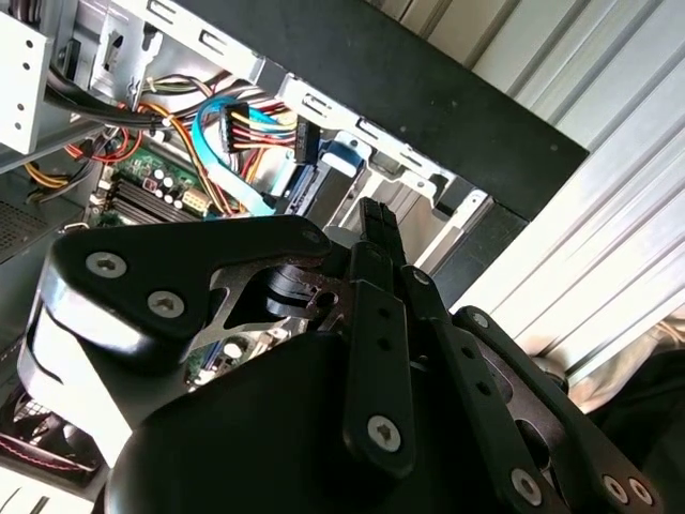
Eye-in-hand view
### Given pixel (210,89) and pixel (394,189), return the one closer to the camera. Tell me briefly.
Out of pixel (210,89) and pixel (394,189), closest to the camera is pixel (210,89).

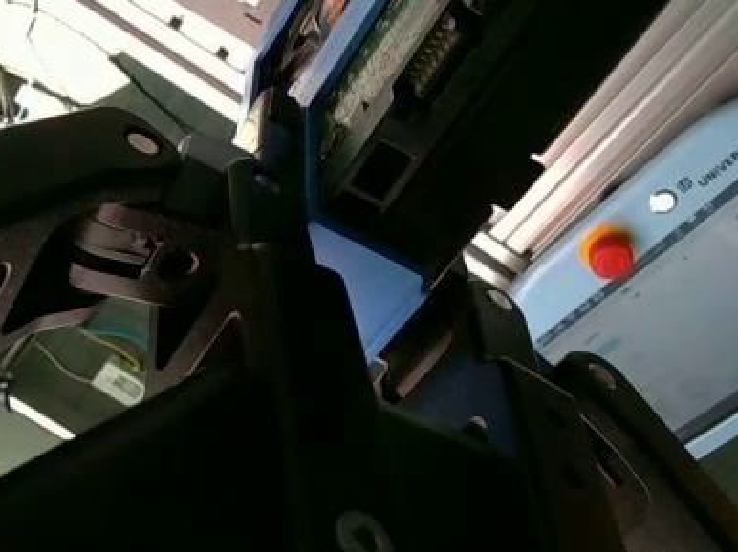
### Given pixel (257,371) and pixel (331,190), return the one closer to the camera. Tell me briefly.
Out of pixel (257,371) and pixel (331,190), closest to the camera is pixel (257,371).

